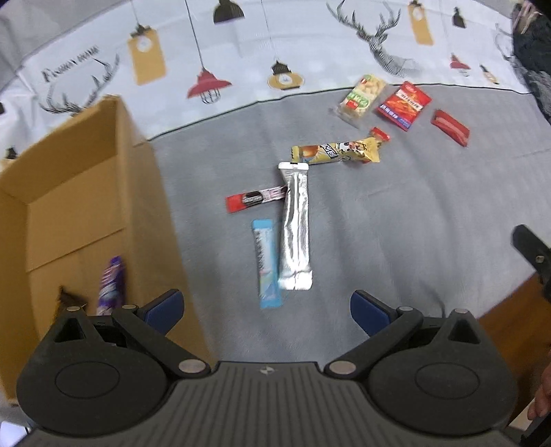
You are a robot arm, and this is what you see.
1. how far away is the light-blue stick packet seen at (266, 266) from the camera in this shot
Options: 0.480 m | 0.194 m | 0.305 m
0.305 m
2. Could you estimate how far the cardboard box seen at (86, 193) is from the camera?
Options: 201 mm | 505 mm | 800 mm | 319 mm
319 mm
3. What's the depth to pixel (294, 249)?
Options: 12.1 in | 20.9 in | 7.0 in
12.1 in
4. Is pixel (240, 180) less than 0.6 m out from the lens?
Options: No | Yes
Yes
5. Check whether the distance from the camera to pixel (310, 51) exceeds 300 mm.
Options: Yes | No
Yes
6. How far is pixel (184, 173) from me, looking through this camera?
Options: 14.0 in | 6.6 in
14.0 in
